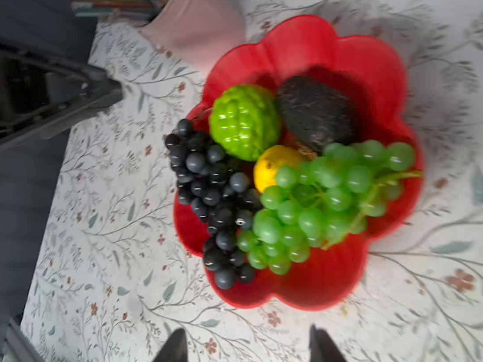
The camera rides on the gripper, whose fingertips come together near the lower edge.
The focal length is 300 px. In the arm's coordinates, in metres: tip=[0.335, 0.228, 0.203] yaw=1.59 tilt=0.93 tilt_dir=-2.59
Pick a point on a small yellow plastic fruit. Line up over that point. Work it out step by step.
Small yellow plastic fruit: pixel (278, 157)
Spot straight below the gripper: (378, 300)
Offset right in the image ≈ -0.058 m
Offset up in the image ≈ 0.112 m
Image right, in the arm's axes = (cos(yaw), sin(yaw)) = (cos(1.59), sin(1.59)) = (-0.019, 1.000)
Image up, in the arm's axes = (-sin(yaw), cos(yaw)) = (-1.000, -0.019)
Move = offset right × image right + offset up × image up = -0.058 × (-0.019, 1.000) + 0.112 × (-1.000, -0.019) = (-0.111, -0.060) m
Target = tip + move = (0.335, 0.228) + (-0.111, -0.060) = (0.224, 0.168) m
Length of the move = √((-0.111)² + (-0.060)²) = 0.126 m
Already lined up (within 0.02 m)? 0.126 ≥ 0.02, so no
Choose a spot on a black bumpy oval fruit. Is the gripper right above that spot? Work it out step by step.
Black bumpy oval fruit: pixel (317, 111)
Spot straight below the gripper: (378, 300)
Offset right in the image ≈ -0.017 m
Offset up in the image ≈ 0.140 m
Image right, in the arm's axes = (cos(yaw), sin(yaw)) = (cos(1.59), sin(1.59)) = (-0.019, 1.000)
Image up, in the arm's axes = (-sin(yaw), cos(yaw)) = (-1.000, -0.019)
Move = offset right × image right + offset up × image up = -0.017 × (-0.019, 1.000) + 0.140 × (-1.000, -0.019) = (-0.140, -0.020) m
Target = tip + move = (0.335, 0.228) + (-0.140, -0.020) = (0.195, 0.208) m
Length of the move = √((-0.140)² + (-0.020)²) = 0.141 m
Lined up (within 0.02 m)? 0.141 ≥ 0.02, so no
